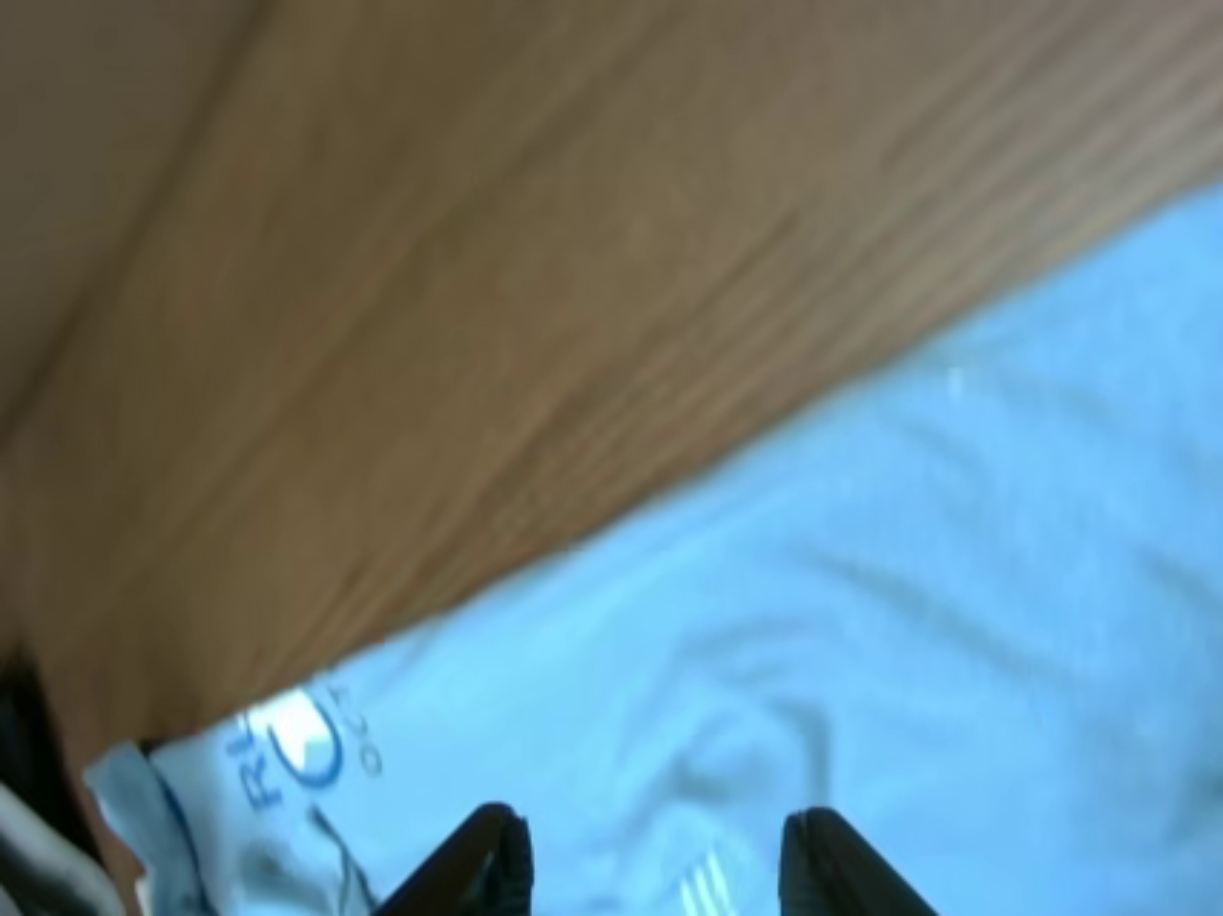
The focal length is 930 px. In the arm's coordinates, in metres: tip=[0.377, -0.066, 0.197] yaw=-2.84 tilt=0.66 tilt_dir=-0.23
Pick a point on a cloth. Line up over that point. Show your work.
Cloth: pixel (1092, 613)
Going straight down, the gripper lands at: (1056, 572)
Offset right in the image ≈ 0.009 m
Offset up in the image ≈ -0.010 m
Image right, in the arm's axes = (cos(yaw), sin(yaw)) = (cos(-2.84), sin(-2.84)) = (-0.955, -0.297)
Image up, in the arm's axes = (-sin(yaw), cos(yaw)) = (0.297, -0.955)
Move = offset right × image right + offset up × image up = 0.009 × (-0.955, -0.297) + (-0.010) × (0.297, -0.955) = (-0.012, 0.007) m
Goal = tip + move = (0.377, -0.066) + (-0.012, 0.007) = (0.365, -0.059) m
Distance to move = √((-0.012)² + 0.007²) = 0.014 m
Lined up before the move (within 0.02 m)? 0.014 < 0.02, so yes
